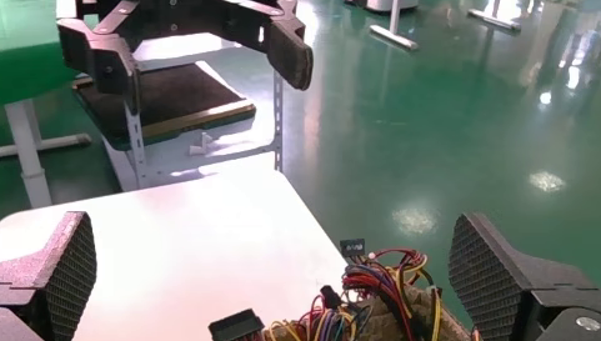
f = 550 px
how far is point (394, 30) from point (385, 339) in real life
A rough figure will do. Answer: 381 cm
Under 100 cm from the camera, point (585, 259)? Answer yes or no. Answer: no
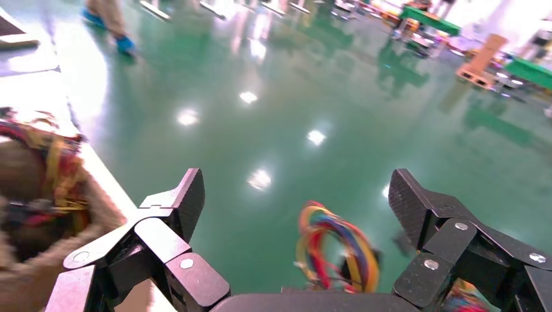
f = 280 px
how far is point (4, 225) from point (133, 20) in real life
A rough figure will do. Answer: 341 cm
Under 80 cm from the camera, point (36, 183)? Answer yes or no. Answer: yes
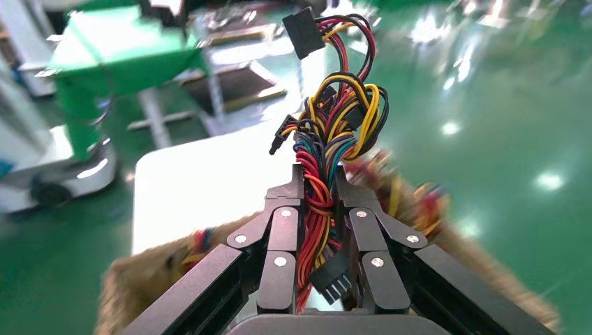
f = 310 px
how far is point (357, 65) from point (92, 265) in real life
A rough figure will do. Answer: 297 cm
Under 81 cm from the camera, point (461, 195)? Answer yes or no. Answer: no
